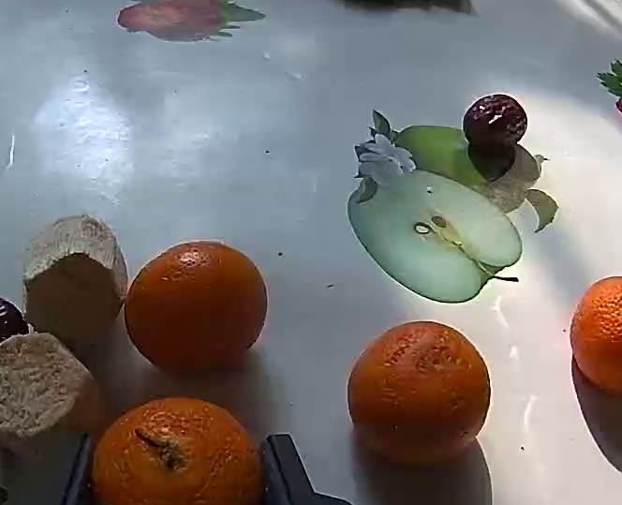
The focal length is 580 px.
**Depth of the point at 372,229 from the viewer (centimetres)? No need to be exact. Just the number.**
18

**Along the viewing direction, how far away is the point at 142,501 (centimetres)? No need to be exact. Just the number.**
9

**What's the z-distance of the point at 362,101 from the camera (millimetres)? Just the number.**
230

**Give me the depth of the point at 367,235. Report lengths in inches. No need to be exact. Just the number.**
7

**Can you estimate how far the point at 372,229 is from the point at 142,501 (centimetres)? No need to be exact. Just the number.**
11

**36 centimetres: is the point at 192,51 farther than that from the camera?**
no

